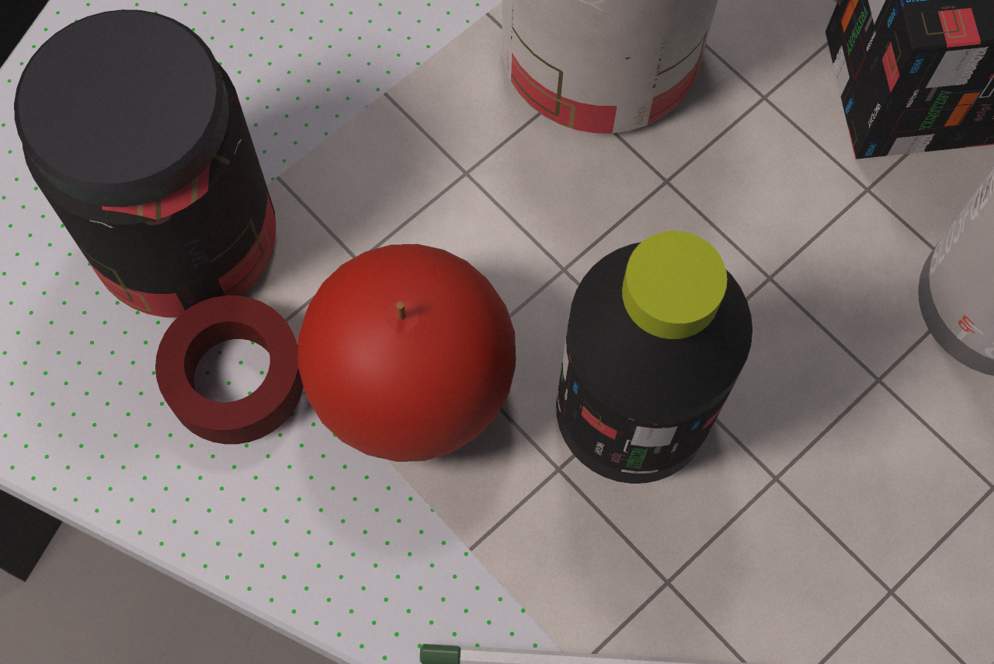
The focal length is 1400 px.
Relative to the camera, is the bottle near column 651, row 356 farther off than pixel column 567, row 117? no
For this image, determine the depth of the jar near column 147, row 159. ~44.7 cm
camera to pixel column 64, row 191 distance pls ~45.5 cm
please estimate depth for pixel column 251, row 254 ~52.9 cm
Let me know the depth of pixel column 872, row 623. ~50.7 cm
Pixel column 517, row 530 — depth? ~51.8 cm
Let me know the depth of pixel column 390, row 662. ~50.1 cm
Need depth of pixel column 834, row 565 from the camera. ~51.5 cm
